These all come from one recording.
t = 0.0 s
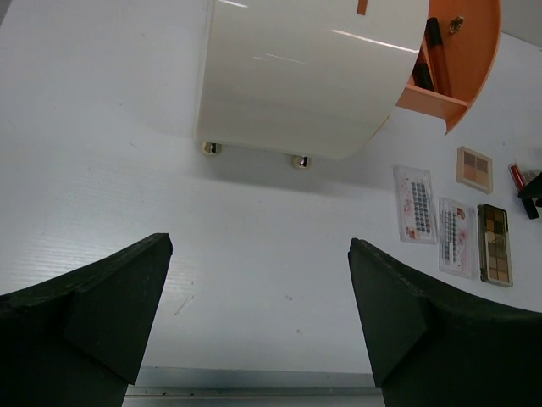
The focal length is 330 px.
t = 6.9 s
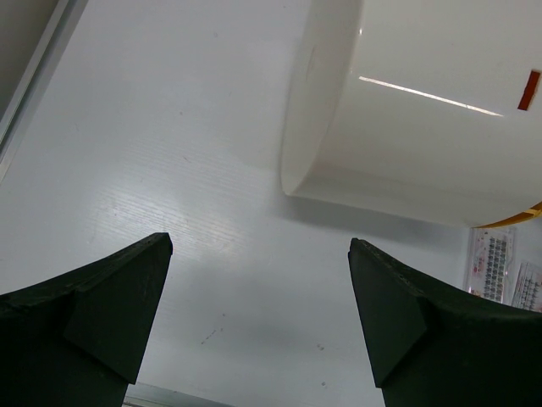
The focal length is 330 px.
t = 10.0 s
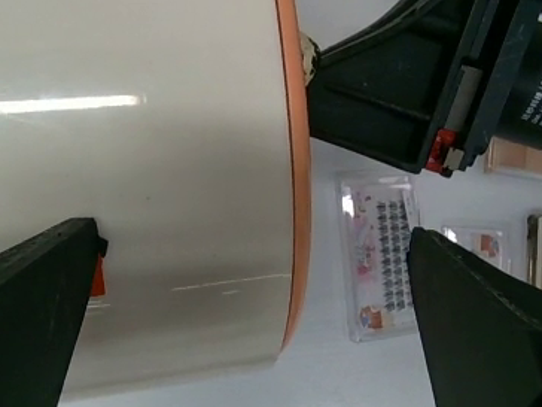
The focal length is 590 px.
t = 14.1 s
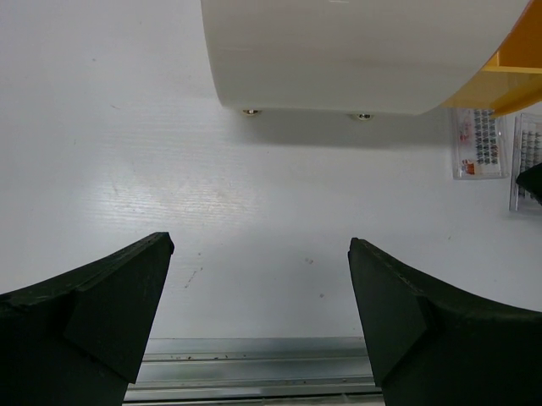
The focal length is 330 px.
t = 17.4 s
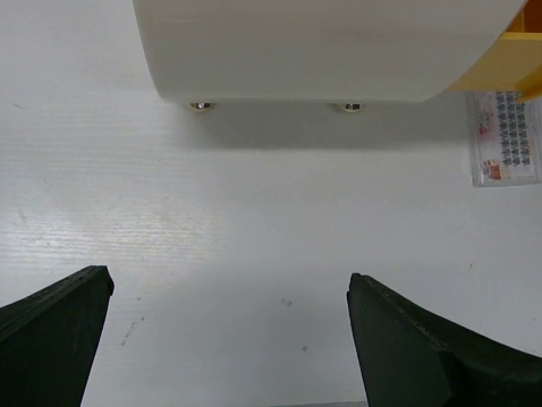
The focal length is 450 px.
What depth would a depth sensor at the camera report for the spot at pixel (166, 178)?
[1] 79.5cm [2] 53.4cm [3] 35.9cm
3
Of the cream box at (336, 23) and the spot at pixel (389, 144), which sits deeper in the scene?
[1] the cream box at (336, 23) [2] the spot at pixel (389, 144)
2
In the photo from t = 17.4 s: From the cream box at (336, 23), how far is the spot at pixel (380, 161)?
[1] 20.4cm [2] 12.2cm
1
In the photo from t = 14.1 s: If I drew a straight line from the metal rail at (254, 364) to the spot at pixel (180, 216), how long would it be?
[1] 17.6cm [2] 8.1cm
1
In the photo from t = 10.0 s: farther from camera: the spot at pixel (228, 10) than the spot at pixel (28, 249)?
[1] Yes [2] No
1
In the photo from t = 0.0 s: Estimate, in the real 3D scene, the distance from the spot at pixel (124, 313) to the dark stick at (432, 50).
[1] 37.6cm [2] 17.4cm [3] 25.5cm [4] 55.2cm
1
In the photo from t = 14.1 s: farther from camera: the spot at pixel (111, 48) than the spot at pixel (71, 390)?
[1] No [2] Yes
2
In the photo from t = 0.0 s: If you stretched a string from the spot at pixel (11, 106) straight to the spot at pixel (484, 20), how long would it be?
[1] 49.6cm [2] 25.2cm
1
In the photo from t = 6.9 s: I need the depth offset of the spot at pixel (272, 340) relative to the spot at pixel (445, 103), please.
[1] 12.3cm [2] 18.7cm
2
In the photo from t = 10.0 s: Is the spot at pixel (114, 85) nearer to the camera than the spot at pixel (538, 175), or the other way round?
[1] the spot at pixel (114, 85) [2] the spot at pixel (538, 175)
1
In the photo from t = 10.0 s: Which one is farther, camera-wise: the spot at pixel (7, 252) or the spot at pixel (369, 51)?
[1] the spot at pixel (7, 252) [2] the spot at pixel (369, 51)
2
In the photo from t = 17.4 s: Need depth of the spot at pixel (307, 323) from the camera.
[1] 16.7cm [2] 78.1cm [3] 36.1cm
3
